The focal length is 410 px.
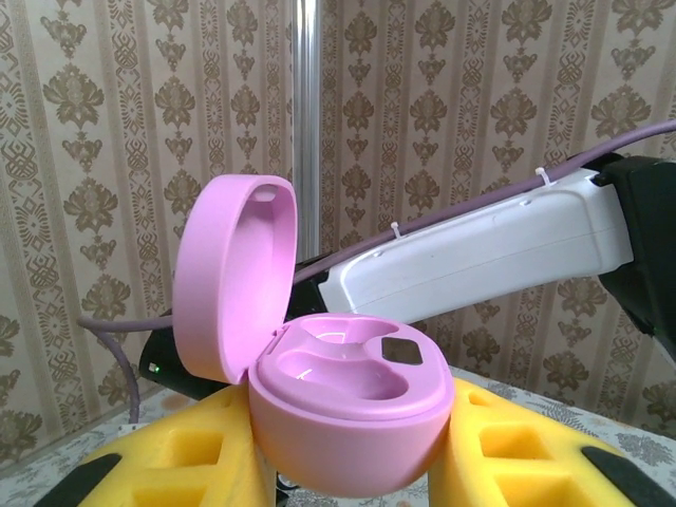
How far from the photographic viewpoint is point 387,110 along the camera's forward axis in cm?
75.3

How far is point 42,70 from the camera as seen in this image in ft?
1.549

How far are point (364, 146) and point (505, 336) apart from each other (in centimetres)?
43.6

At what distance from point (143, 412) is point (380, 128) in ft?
2.015

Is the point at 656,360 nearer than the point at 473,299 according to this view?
No

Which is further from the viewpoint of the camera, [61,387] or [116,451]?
[61,387]

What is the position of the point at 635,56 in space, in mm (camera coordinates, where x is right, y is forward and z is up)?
(389, 539, 262)

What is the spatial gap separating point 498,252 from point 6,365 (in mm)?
577

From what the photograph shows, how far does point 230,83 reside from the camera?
0.693m

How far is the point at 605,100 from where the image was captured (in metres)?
0.567

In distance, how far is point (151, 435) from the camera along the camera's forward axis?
0.066m

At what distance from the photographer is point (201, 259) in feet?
0.204

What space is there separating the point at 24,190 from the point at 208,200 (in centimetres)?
54.7

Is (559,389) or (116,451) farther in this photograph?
(559,389)

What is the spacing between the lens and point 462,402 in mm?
75

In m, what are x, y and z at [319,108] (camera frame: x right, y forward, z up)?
(-0.045, 0.831, 0.295)

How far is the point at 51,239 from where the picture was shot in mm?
511

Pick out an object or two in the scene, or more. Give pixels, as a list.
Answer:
- lid (227, 281)
